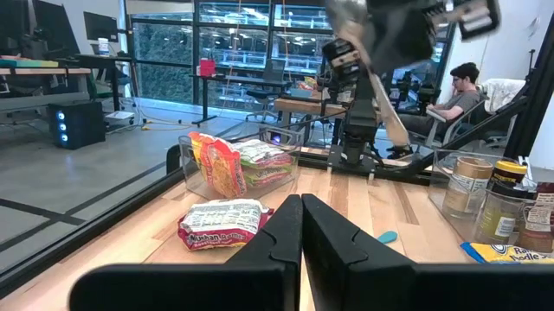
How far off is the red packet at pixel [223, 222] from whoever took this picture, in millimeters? 382
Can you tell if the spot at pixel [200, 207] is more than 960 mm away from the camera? no
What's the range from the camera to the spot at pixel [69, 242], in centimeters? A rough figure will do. 37
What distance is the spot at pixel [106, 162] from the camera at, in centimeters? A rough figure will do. 283
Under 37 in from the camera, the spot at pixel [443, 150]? yes
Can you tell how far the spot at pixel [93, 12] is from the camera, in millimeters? 3643
